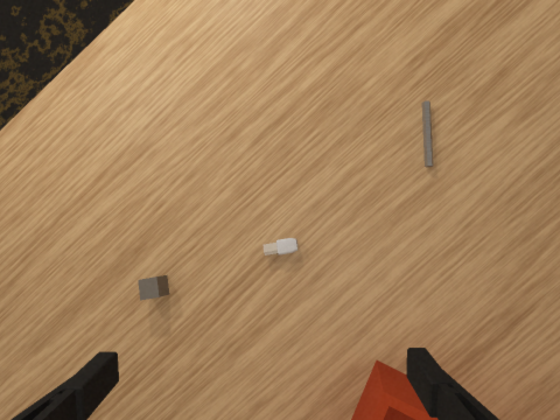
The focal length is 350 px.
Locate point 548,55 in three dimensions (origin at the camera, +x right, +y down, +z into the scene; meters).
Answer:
(0.275, -0.158, 0.347)

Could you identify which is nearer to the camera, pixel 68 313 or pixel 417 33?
pixel 417 33

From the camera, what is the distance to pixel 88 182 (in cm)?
43.8

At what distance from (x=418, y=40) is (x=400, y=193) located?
168 mm

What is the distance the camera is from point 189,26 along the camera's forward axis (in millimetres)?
432

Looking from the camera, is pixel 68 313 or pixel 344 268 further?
pixel 68 313

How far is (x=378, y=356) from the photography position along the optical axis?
0.352 m

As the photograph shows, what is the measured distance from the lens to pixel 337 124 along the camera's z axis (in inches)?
15.11

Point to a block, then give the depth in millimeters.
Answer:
(153, 287), 384 millimeters

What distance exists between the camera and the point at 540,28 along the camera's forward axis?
351 millimetres

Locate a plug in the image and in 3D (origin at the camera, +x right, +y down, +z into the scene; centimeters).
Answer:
(281,246), at (0.3, 3.9, 37.1)

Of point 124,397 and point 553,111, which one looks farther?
point 124,397

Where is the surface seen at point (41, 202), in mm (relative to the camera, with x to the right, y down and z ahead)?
(-290, -9, 448)

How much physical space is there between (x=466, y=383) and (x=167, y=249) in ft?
1.114

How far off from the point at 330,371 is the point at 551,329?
0.705ft

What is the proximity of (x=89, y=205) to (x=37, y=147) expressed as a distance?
0.349 ft

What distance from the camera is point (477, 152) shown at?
1.154 ft

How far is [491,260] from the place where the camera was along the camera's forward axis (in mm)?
339

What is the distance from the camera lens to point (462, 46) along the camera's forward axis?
0.365 metres
